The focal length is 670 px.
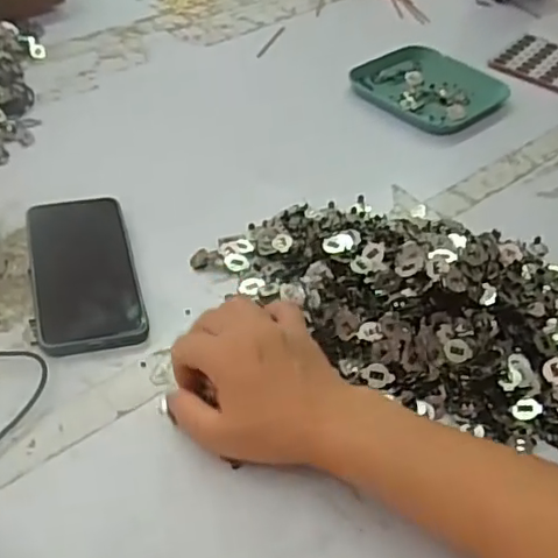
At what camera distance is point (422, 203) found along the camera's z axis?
623 mm

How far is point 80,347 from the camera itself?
45.8 centimetres

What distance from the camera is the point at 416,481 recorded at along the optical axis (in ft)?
1.157

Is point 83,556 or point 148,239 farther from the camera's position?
point 148,239

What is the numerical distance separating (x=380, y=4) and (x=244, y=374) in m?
0.702

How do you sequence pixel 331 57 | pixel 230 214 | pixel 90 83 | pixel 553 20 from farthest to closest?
pixel 553 20
pixel 331 57
pixel 90 83
pixel 230 214

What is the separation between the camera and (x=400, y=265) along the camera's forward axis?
0.503 meters

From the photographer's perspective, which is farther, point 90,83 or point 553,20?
point 553,20

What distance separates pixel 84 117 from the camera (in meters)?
0.685

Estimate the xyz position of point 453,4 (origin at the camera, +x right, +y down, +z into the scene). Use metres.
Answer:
(0.234, -0.364, 0.956)

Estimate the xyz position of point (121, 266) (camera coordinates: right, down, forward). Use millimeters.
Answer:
(-121, -9, 515)

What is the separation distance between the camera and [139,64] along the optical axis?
2.505 ft

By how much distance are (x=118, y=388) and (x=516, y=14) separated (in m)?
0.784

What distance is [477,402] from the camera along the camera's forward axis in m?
0.443

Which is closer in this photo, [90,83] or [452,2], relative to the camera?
[90,83]

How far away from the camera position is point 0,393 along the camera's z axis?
427 mm

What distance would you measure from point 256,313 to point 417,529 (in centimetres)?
16.3

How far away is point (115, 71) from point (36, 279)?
0.333 meters

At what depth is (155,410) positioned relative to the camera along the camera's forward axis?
1.405 ft

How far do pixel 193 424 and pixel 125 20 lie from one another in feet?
1.962

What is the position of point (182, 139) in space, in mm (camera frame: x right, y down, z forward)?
(-97, -136, 684)

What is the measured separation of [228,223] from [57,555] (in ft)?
1.007

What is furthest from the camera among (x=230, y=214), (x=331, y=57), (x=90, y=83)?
(x=331, y=57)
